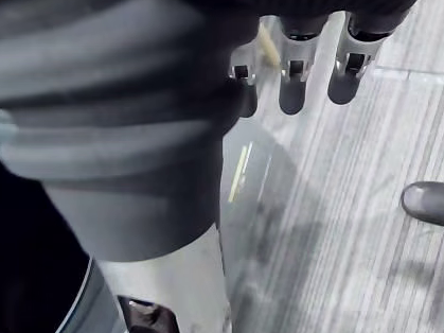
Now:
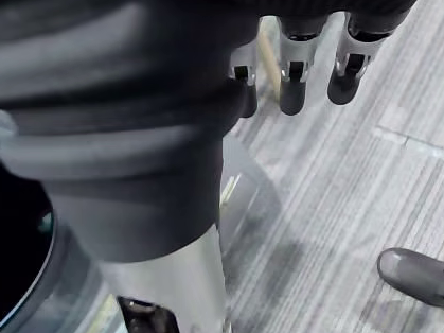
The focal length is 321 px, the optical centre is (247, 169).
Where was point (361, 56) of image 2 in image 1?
on the gripper
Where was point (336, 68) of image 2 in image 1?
on the gripper
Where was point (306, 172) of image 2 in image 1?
[314, 128]
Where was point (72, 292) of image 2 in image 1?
hidden
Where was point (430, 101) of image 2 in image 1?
[425, 29]
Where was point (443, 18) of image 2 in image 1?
out of view
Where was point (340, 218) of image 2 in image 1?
[357, 166]
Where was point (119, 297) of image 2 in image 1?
on the gripper
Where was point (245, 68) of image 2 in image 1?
on the gripper
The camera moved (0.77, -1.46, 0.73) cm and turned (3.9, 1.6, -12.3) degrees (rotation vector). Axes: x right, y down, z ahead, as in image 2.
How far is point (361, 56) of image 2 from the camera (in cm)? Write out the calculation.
Match in image 1: it moves with the camera, so can't triangulate
Depth ≈ 14.4 cm
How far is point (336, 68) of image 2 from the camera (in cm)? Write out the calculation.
Match in image 1: it moves with the camera, so can't triangulate
Depth ≈ 16.0 cm
